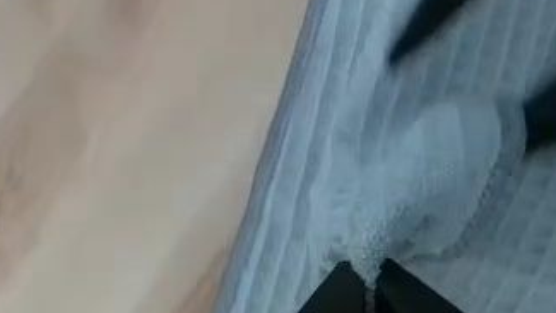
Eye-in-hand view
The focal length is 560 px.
Between the spot at (x=67, y=64) and the spot at (x=387, y=312), which is at greater depth? Answer: the spot at (x=67, y=64)
Kindly provide the distance between the spot at (x=183, y=81) and the spot at (x=307, y=11). Use cm. Answer: 5.0 centimeters
Distance from the spot at (x=274, y=19) to the spot at (x=414, y=106)? Use cm. Answer: 6.5 centimeters
Is the spot at (x=414, y=106) farther from the camera than the spot at (x=307, y=11), or is it the other way around? Answer: the spot at (x=307, y=11)
Let me know the depth of the spot at (x=183, y=81). Use cm. Answer: 20.3 centimeters
distance from the spot at (x=387, y=312) to the spot at (x=67, y=64)? Use cm. Answer: 17.4 centimeters
Is it more than 40 centimeters from the camera to the spot at (x=274, y=19)? Reply YES or NO. Answer: NO
